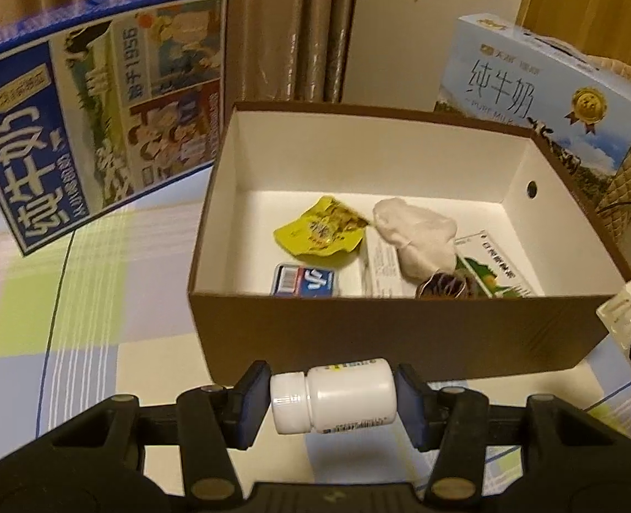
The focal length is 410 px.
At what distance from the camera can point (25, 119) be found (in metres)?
0.289

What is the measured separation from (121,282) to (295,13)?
3.626 feet

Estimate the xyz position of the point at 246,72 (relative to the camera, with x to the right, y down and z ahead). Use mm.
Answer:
(-251, -657, 1353)

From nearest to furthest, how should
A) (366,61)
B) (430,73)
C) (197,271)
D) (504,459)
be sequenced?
(197,271) < (504,459) < (430,73) < (366,61)

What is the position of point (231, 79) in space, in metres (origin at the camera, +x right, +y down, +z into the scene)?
(-0.301, -0.628, 1.342)

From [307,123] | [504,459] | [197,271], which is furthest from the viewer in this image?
[307,123]

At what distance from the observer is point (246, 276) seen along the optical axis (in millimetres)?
387

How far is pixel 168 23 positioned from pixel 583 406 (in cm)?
54.3

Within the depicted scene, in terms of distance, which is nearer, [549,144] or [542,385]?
[542,385]

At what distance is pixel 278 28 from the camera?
119.3 centimetres

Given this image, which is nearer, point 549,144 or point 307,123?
point 307,123

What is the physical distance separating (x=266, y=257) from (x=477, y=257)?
8.26 inches

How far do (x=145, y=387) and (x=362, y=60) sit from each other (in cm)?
116.2

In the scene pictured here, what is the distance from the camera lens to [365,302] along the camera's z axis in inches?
9.09

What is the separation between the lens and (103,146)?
373 mm

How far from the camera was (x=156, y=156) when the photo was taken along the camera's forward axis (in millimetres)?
431

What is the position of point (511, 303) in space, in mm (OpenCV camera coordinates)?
(125, 30, 241)

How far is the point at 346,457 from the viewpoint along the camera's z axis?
27.8cm

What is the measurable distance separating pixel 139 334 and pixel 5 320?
0.154 metres

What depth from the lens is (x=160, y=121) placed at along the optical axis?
0.407 m

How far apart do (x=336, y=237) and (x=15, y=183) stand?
33.2 centimetres

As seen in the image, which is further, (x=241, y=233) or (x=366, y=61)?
(x=366, y=61)

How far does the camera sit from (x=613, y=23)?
1.642 ft
